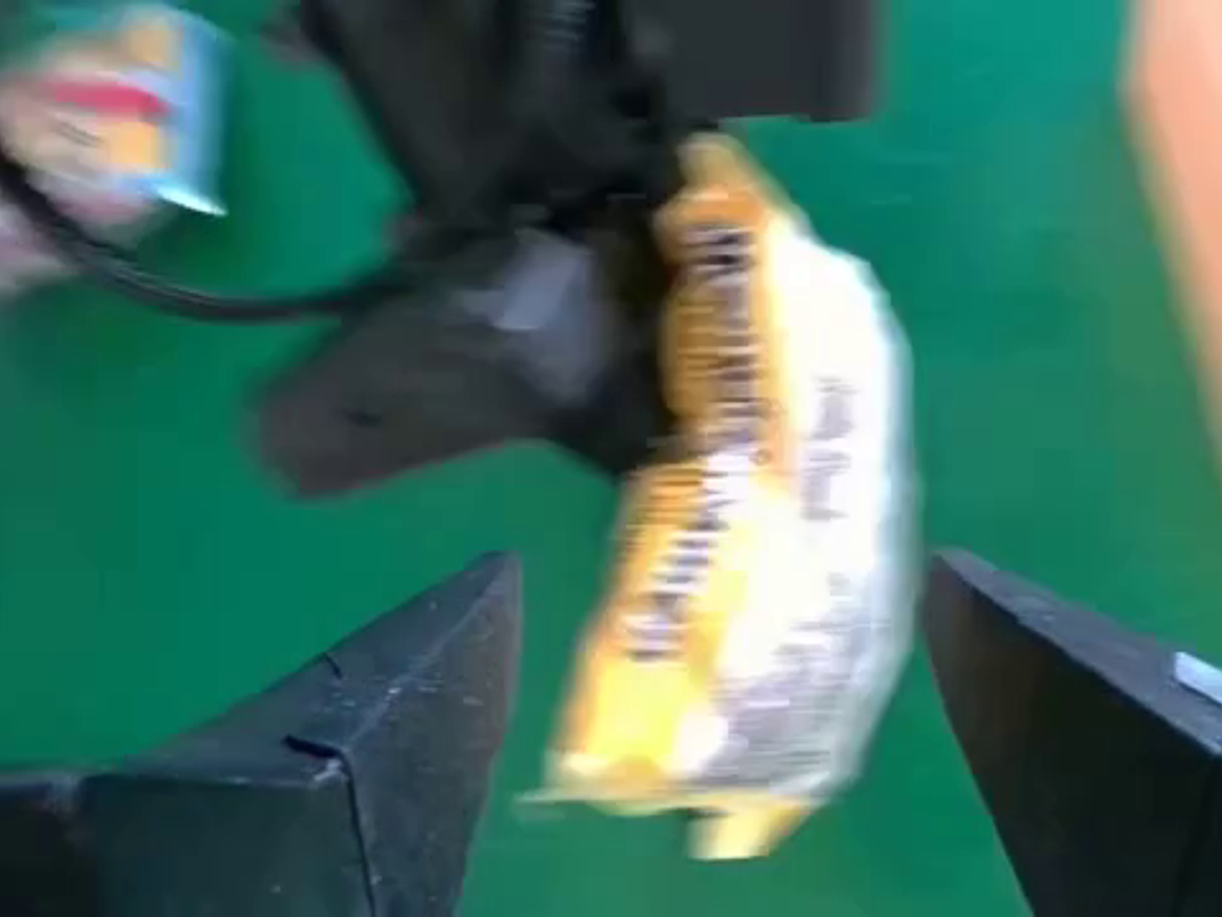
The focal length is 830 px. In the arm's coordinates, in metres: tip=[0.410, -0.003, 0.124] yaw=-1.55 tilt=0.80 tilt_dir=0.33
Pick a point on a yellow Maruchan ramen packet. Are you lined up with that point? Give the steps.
Yellow Maruchan ramen packet: pixel (749, 635)
Going straight down, the gripper lands at: (762, 619)
Gap right in the image ≈ -0.002 m
Gap up in the image ≈ -0.003 m
Image right, in the arm's axes = (cos(yaw), sin(yaw)) = (cos(-1.55), sin(-1.55)) = (0.021, -1.000)
Image up, in the arm's axes = (-sin(yaw), cos(yaw)) = (1.000, 0.021)
Move = gap right × image right + gap up × image up = -0.002 × (0.021, -1.000) + (-0.003) × (1.000, 0.021) = (-0.003, 0.002) m
New position = tip + move = (0.410, -0.003) + (-0.003, 0.002) = (0.407, -0.001) m
Distance to move = √((-0.003)² + 0.002²) = 0.004 m
Lined up (within 0.02 m)? 0.004 < 0.02, so yes
